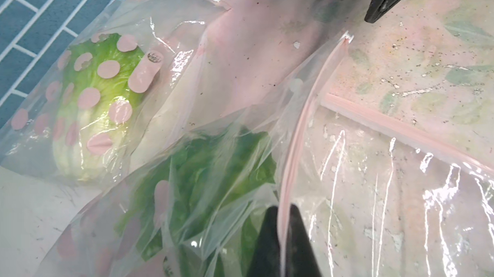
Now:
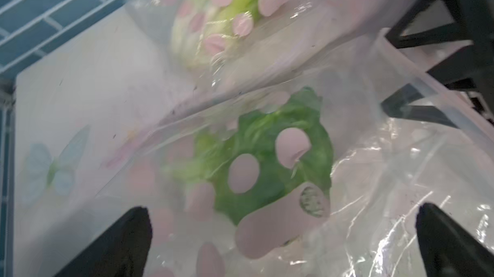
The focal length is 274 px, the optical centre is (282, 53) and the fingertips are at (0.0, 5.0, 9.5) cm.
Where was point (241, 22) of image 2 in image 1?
[117, 109]
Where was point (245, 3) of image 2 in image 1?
[117, 91]
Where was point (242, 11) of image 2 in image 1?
[114, 100]
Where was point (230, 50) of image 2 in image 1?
[119, 140]
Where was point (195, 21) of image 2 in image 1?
[70, 134]
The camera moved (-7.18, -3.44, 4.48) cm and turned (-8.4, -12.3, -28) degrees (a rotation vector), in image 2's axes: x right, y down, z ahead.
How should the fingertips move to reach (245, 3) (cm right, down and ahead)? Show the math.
Same point in image 1: (117, 91)
Lens distortion: small
Without the rotation = (117, 91) rotated by (8.4, 12.3, 28) degrees = (196, -11)
Disparity in x = 196 − 245 = -49 px
Pixels from centre = 196 − 282 = -86 px
Depth = (focal length × move right − pixels from centre × move ahead) / disparity = (274 × (-7.18) − (-86) × 4.48) / (-49) = (-1967.32 − (-385.28)) / (-49) = -1582.04 / (-49) = 32.3 cm
Right of the camera ≈ -4.3 cm
Down from the camera ≈ -5.5 cm
Offset = (right, down, depth) − fingertips = (-4.3, -5.5, 32.3) − (0.0, 5.0, 9.5) = (-4.3, -10.5, 22.8) cm
Between the fingers? no
